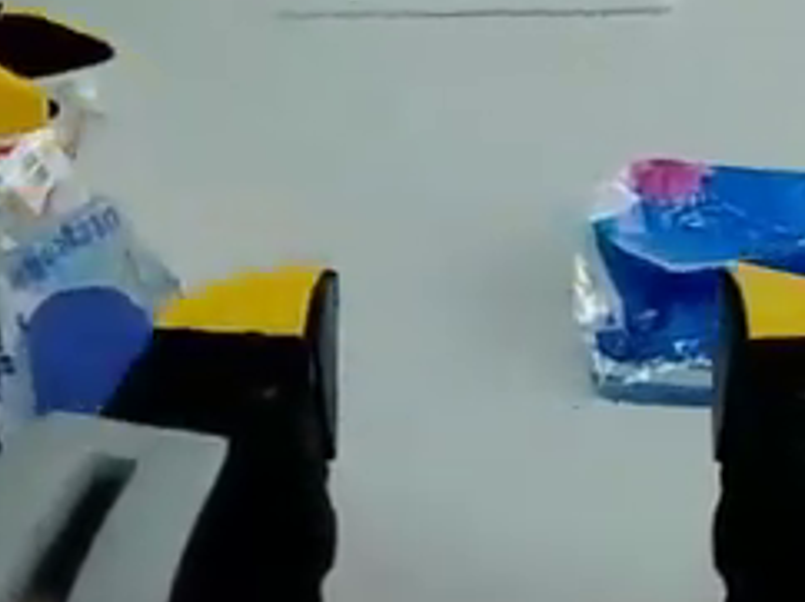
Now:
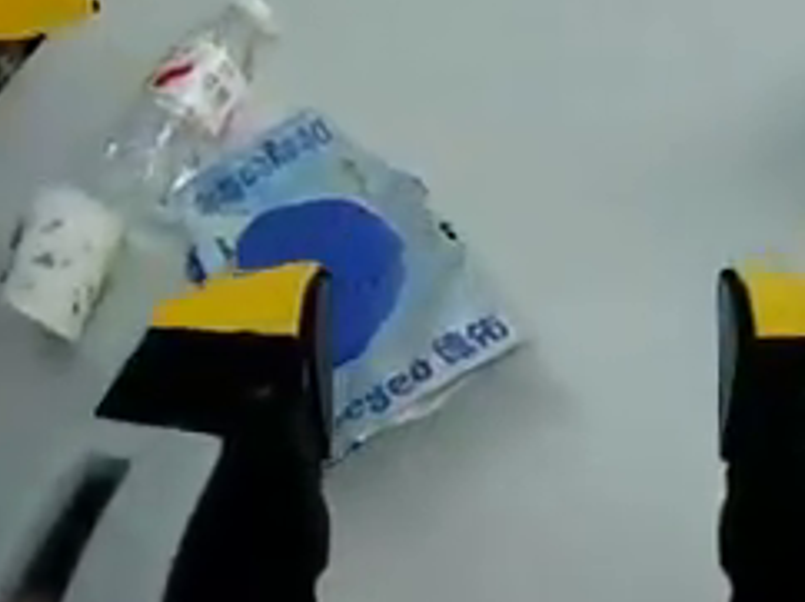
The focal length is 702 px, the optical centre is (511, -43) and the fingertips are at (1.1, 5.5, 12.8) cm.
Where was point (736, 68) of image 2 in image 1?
[498, 188]
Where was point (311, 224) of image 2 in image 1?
[88, 308]
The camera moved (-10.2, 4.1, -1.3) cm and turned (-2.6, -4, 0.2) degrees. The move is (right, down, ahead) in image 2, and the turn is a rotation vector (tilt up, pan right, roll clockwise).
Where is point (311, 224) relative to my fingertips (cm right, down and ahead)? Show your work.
Same point in image 1: (88, 308)
Lens distortion: too large to triangulate
Depth ≈ 31.9 cm
Right of the camera ≈ -9.9 cm
Down from the camera ≈ 13.2 cm
Offset = (right, down, depth) − fingertips = (-9.9, 13.2, 31.9) − (1.1, 5.5, 12.8) = (-11.0, 7.7, 19.1) cm
Between the fingers? no
